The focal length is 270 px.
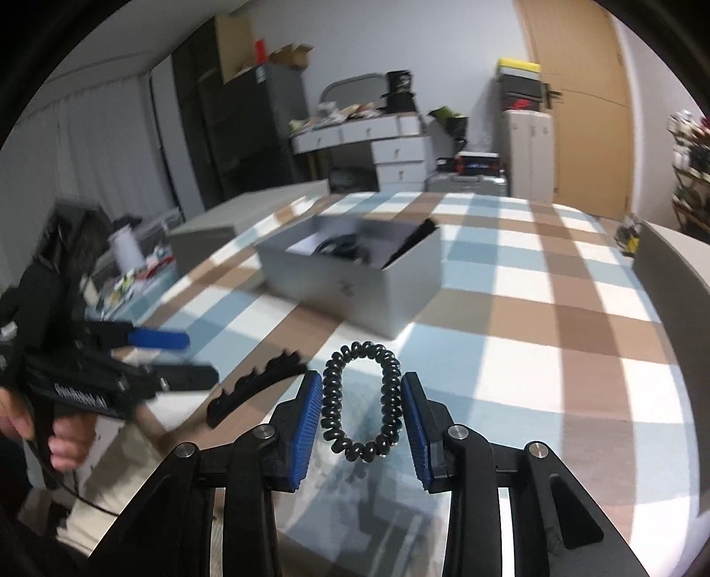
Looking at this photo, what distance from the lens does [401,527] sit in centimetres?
10.4

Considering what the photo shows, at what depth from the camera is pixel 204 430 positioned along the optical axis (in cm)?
16.7

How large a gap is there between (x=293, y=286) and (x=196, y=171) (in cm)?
295.0

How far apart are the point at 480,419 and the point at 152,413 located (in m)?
0.27

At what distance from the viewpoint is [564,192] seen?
1.58 metres

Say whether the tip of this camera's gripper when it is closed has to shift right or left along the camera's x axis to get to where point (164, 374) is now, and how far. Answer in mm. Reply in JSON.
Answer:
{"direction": "left", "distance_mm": 110}

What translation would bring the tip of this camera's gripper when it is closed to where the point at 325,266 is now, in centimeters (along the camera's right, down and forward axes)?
(-3.2, -7.1, 9.6)

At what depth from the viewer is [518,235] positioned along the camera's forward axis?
1.169 feet

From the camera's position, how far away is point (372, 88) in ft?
5.27

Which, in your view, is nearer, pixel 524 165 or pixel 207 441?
pixel 207 441

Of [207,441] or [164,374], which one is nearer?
[164,374]

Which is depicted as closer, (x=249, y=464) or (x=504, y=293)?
(x=249, y=464)

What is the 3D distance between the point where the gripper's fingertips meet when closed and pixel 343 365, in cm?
1.4

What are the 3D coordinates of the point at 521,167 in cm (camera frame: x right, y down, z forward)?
(93.2, -82.5, 125.6)

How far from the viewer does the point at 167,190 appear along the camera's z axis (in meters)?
2.46

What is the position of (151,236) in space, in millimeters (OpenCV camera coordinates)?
(-1306, -444, 1281)

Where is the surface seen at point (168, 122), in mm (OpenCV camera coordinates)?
(-2130, -2043, 1906)

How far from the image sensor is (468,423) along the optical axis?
0.15 metres

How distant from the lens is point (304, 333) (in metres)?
0.25

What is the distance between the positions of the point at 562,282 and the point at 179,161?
3.37 m

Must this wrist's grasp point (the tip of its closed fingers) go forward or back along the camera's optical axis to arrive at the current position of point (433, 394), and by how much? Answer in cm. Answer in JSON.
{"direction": "forward", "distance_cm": 4.2}

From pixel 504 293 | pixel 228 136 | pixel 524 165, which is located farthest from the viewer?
pixel 228 136

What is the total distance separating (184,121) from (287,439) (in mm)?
3238

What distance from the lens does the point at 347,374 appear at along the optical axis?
7.84 inches

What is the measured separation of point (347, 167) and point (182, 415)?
2.22 meters

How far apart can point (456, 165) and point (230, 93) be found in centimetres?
191.8

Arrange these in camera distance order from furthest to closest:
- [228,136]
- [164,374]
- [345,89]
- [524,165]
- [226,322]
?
1. [228,136]
2. [345,89]
3. [524,165]
4. [226,322]
5. [164,374]
